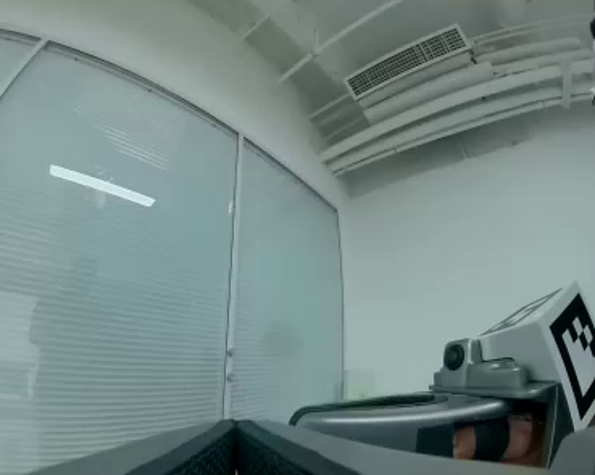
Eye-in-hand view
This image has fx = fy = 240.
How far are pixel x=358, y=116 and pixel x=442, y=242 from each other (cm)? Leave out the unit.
115.5
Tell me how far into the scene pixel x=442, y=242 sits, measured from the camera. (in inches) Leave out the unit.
64.4
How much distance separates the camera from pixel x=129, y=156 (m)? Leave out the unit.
0.757
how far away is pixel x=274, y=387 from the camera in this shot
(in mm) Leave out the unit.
975
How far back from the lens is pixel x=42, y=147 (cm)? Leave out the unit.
51.1
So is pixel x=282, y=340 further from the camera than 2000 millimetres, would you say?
no
